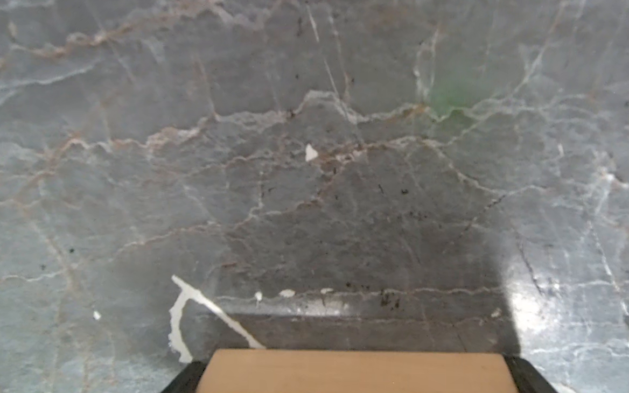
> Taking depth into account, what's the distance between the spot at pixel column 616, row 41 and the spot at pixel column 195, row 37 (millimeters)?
My estimate is 84 millimeters.
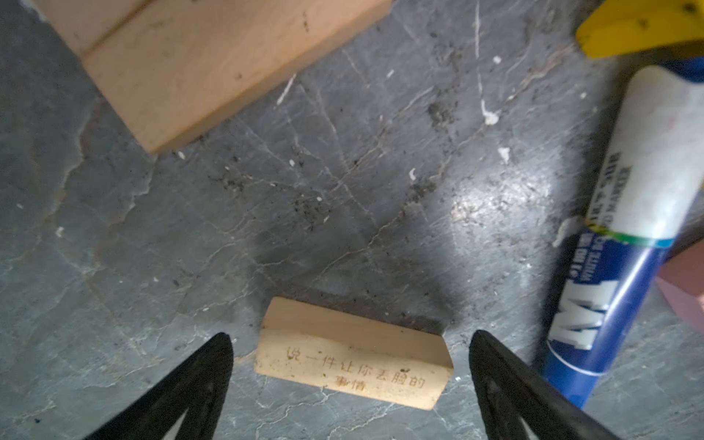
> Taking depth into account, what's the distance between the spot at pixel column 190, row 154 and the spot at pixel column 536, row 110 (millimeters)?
My estimate is 112 millimeters.
